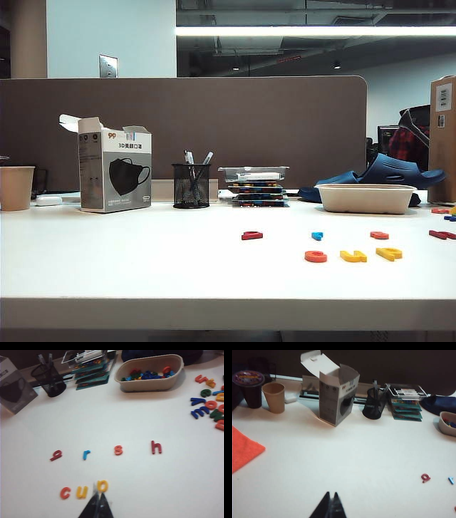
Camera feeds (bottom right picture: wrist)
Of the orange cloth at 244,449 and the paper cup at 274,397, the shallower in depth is the orange cloth.
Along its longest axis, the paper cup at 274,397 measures 111 mm.
